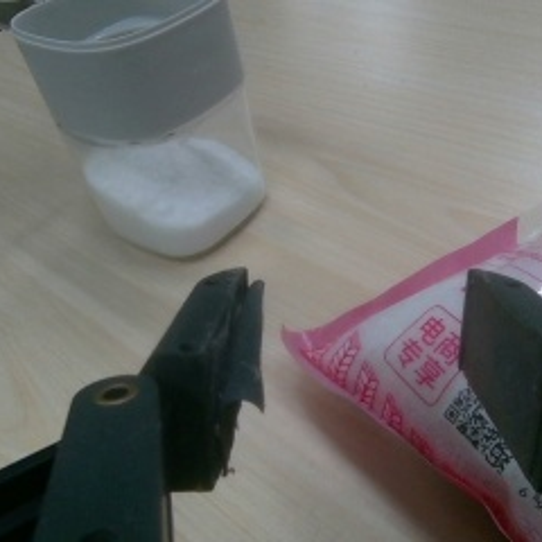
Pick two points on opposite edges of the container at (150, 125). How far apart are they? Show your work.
Physical span: about 7.8 cm
Edge pixels: (66, 137), (246, 103)
Span in the image = sqrt((246 - 66)^2 + (137 - 103)^2) = 183 px
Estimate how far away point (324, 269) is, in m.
0.226
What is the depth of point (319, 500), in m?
0.156
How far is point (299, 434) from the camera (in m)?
0.172
